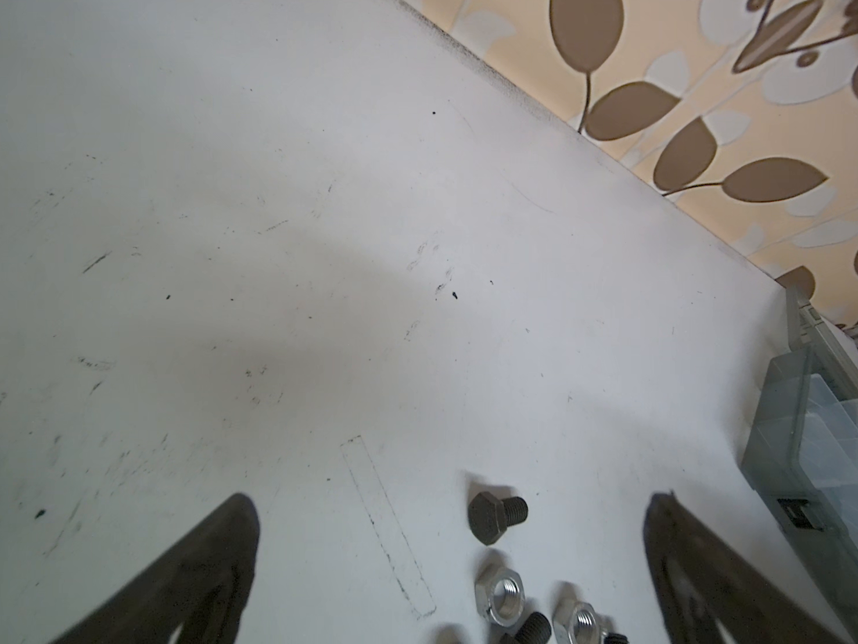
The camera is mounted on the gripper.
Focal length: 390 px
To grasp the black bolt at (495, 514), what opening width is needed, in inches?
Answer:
~1.2 in
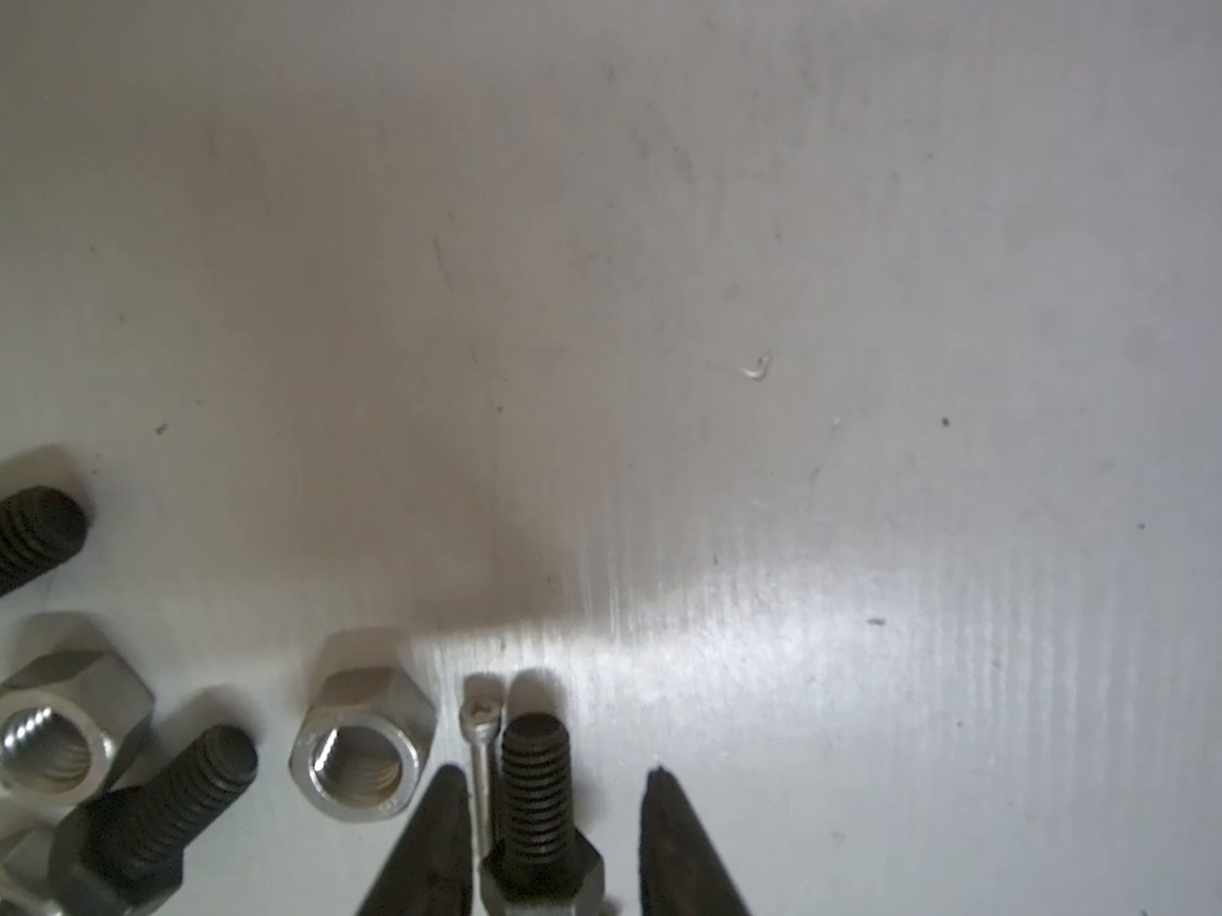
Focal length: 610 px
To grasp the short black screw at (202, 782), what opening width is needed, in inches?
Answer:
~0.5 in
